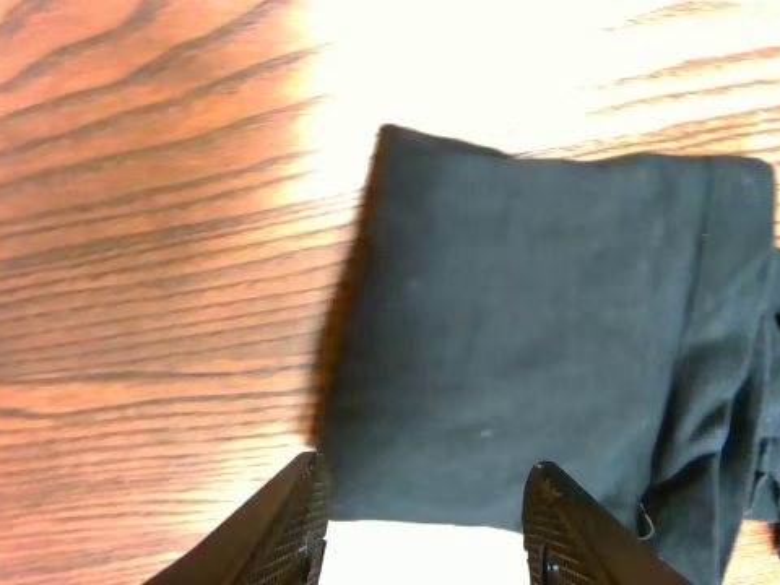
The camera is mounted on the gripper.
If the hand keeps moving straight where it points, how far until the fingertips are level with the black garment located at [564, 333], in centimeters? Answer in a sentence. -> Ignoring sideways offset, the black garment located at [564, 333] is ahead of the fingertips along the tool axis by 11.0 cm.
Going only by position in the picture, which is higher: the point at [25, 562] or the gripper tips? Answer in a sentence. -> The gripper tips are higher in the picture.
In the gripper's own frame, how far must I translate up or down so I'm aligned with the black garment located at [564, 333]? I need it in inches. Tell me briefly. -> You'd move 1.3 in down.
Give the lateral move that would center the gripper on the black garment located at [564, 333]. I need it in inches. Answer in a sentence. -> In the left-right direction, the black garment located at [564, 333] is displaced from the claw by 2.1 in right.
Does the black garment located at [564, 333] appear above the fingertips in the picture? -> Yes.
